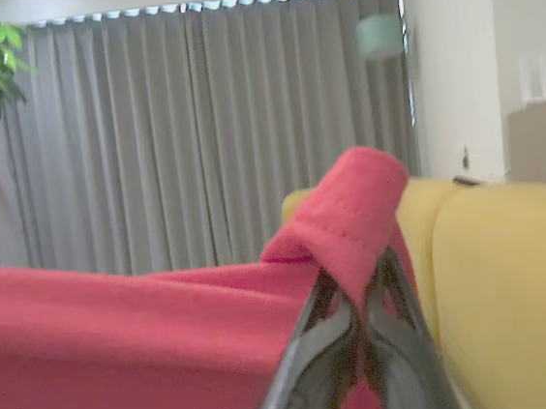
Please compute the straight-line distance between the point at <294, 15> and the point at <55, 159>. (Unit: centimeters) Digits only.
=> 201.9
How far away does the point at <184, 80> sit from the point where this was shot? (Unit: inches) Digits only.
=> 142.5
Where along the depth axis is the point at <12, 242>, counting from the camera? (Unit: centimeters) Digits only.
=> 368.4
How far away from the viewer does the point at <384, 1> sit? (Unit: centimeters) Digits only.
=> 339.8
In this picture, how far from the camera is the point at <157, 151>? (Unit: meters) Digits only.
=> 3.667
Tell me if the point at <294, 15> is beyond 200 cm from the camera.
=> yes
